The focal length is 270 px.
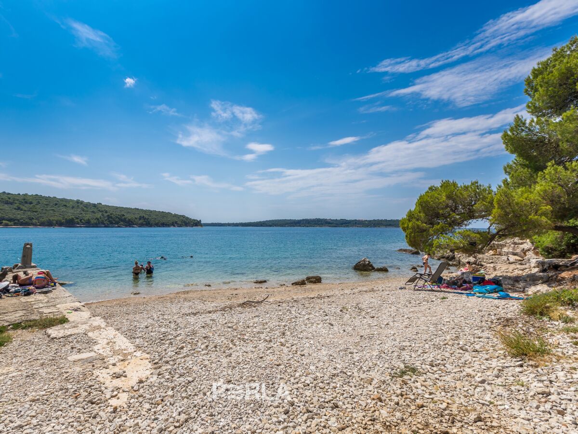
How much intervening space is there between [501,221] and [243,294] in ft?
53.3

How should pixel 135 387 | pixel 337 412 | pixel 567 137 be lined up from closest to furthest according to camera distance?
pixel 337 412
pixel 135 387
pixel 567 137

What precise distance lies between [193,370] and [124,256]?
44.4 m

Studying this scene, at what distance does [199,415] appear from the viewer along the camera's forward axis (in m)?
5.10

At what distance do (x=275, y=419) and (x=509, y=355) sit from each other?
5897 mm

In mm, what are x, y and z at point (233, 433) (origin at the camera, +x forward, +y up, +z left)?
(4652, -3789, 965)

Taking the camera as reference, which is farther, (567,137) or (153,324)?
(567,137)

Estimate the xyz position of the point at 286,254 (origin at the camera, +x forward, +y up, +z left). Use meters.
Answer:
(47.69, -6.70, 0.48)

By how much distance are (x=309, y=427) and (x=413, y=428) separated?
1.80 m

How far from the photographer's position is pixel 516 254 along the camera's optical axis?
29.3 m

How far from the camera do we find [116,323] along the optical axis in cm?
1105

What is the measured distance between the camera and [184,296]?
18906 mm

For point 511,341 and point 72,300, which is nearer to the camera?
point 511,341

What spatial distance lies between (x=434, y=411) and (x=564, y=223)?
60.4 ft

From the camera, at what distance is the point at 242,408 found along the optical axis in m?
5.28

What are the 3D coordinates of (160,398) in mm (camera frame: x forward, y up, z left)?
(5621, -3824, 2724)

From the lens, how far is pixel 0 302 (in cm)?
1340

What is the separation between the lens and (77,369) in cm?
696

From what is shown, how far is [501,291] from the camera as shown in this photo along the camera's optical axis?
1351 cm

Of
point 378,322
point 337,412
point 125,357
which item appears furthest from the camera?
point 378,322

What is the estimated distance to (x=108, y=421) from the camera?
5020mm

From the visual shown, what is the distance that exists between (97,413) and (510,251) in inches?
1578
